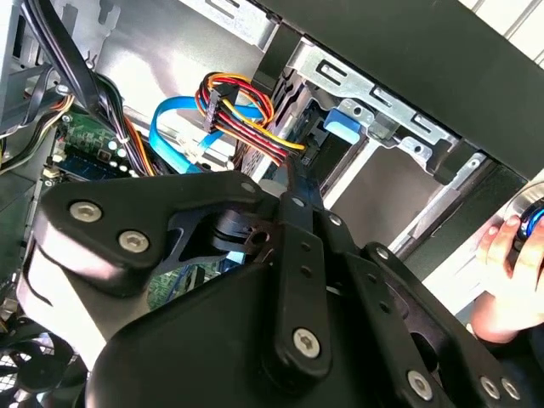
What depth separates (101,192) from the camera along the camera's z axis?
80 millimetres

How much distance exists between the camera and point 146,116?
30.7 centimetres

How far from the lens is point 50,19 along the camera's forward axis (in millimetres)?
155

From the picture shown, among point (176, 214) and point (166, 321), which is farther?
point (176, 214)

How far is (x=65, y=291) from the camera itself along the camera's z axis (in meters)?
0.069

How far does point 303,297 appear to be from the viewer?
77 millimetres

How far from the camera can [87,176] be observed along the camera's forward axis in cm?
28.7

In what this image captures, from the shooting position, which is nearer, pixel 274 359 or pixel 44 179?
pixel 274 359

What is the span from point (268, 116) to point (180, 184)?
0.406ft

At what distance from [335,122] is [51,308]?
0.119 metres

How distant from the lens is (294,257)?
8.9 centimetres

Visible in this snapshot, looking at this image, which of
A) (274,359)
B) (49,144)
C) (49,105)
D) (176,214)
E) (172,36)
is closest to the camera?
(274,359)

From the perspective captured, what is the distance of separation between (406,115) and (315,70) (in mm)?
43

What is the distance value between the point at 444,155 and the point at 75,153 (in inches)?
11.70

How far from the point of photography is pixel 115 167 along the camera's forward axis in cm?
30.6

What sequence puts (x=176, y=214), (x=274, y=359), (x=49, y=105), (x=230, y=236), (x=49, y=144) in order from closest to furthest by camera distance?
(x=274, y=359)
(x=176, y=214)
(x=230, y=236)
(x=49, y=105)
(x=49, y=144)

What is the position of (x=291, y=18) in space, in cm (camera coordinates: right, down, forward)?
(0.7, -6.4, 11.7)

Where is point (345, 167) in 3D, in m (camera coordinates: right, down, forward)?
(0.038, -0.017, 0.170)

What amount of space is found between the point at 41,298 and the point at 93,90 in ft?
0.477

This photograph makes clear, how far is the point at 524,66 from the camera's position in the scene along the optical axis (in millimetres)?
126

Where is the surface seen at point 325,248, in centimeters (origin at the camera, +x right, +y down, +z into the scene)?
(1.8, 1.6, 11.3)

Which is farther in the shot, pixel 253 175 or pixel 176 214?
pixel 253 175
